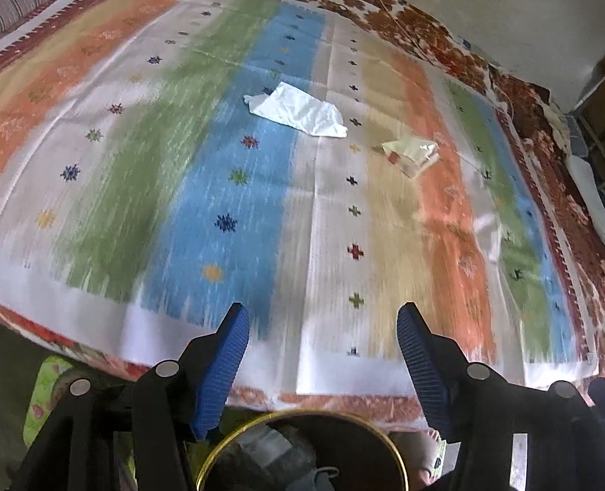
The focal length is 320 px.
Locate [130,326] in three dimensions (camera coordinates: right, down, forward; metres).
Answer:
(-0.146, 0.069, 0.231)

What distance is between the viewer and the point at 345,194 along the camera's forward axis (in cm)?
38.8

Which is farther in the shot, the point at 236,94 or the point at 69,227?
the point at 236,94

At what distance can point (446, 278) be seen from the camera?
0.383 metres

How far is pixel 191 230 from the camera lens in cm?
29.1

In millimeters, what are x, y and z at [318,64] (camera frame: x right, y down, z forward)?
(25, -341, 523)

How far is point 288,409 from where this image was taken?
11.39 inches

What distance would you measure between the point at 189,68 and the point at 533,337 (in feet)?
2.265

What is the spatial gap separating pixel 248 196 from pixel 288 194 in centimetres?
4.8

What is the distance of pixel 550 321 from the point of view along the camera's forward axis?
430mm

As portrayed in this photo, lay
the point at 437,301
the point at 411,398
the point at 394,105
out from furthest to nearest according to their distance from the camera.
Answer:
1. the point at 394,105
2. the point at 437,301
3. the point at 411,398

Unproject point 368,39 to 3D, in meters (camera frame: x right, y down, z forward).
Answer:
(0.168, -0.545, 0.688)

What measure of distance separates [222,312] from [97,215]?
157 millimetres

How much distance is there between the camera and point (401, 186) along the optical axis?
437 mm

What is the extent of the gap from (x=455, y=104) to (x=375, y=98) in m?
0.333

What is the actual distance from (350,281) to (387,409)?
0.490 feet

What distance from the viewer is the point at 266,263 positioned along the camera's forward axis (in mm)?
306

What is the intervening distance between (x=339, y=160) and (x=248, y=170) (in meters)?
0.134

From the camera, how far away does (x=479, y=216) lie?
1.588ft

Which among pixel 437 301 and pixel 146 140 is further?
pixel 437 301

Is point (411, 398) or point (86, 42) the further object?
point (86, 42)

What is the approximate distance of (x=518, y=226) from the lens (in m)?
0.533

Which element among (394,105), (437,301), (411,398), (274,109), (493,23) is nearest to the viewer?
(411,398)
